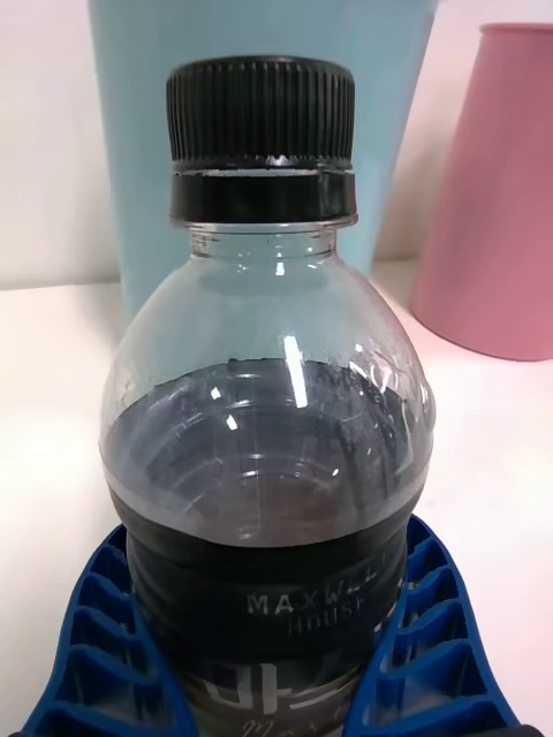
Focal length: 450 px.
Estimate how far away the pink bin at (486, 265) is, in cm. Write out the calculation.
Physical span ~ 23.1 cm
Edges: (482, 38), (482, 351)
Span in pixels = 351 - 38 = 313 px
Distance from the camera = focal length * physical span / span in pixels = 450 * 23.1 / 313 = 33.2 cm
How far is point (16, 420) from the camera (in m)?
0.26
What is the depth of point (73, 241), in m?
0.39
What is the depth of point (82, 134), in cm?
34.6
